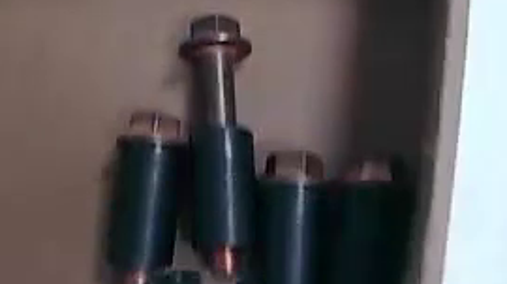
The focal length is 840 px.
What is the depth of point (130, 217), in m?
0.229
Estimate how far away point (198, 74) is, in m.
0.240
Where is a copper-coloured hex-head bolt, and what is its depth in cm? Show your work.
Location: (213, 47)
Edges: (199, 122), (222, 15)
Span in pixels = √((222 - 199)² + (122 - 15)²) = 109 px
True span ≈ 3.0 cm
Distance from the camera = focal length · true span / span in pixels = 840 · 3.0 / 109 = 23.1 cm
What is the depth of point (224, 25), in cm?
23.5
